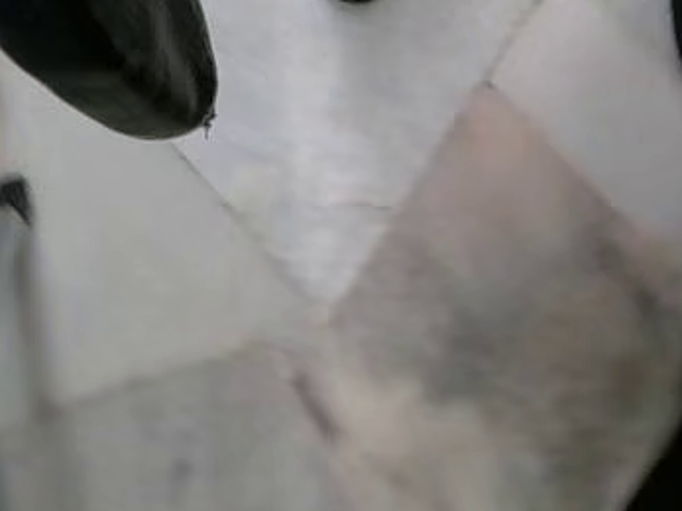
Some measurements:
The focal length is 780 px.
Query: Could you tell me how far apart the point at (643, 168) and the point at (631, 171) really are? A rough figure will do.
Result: Estimated: 1 cm.
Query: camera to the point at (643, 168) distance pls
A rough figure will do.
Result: 61 cm from the camera.
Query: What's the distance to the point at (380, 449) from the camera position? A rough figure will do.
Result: Maybe 67 cm.
